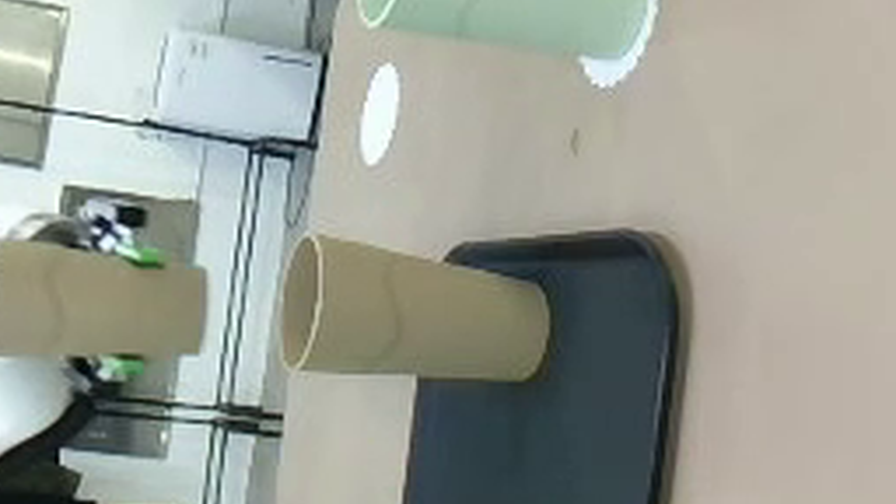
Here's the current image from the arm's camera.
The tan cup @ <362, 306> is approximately 6.9 centimetres in width.
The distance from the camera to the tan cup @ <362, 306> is 74.1 centimetres.
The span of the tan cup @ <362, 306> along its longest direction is 17.0 centimetres.
